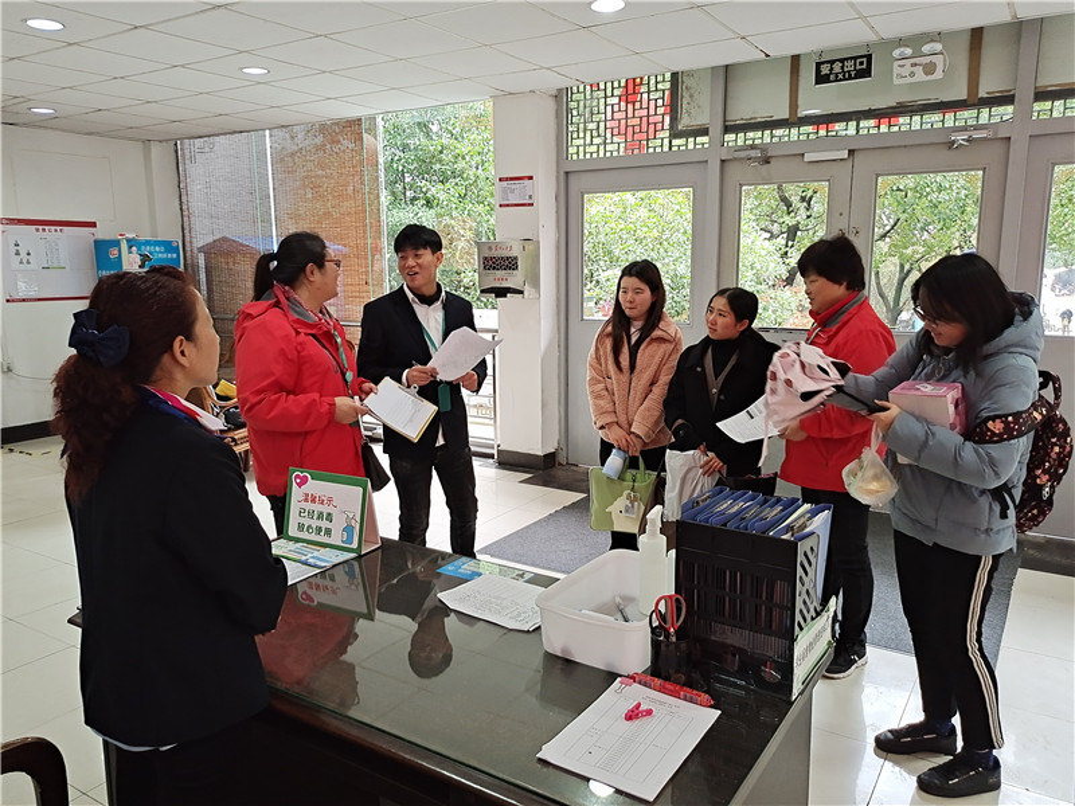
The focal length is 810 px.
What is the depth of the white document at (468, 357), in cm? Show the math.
Opposite edges: (437, 379), (483, 335)
Actual size ≈ 21.4 cm
Size in the image = √((483 - 437)² + (379 - 335)²) = 64 px
Distance = focal length × actual size / size in the image = 810 × 21.4 / 64 = 270.8 cm
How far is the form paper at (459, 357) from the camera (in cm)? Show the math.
Opposite edges: (437, 379), (484, 336)
Actual size ≈ 21.5 cm
Size in the image = √((484 - 437)² + (379 - 336)²) = 64 px
Distance = focal length × actual size / size in the image = 810 × 21.5 / 64 = 272.1 cm
